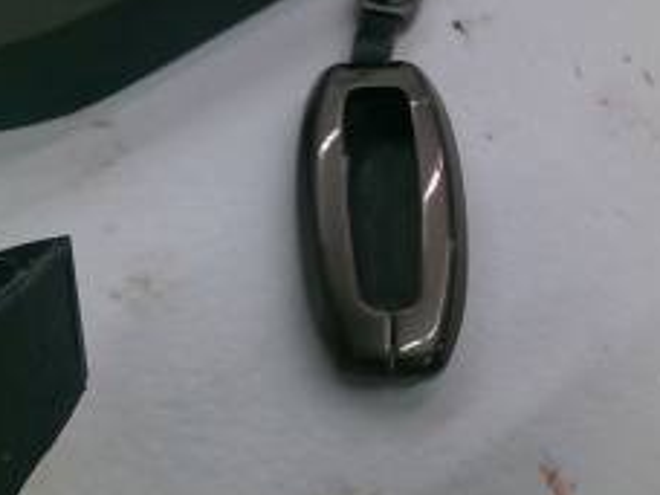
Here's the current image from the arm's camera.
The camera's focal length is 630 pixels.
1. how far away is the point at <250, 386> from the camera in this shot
5.9 in
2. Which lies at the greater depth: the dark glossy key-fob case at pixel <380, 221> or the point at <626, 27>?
the point at <626, 27>
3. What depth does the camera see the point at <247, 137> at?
7.2 in
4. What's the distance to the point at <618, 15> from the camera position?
8.0 in
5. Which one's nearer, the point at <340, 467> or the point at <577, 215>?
the point at <340, 467>
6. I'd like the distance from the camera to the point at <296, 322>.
6.2 in
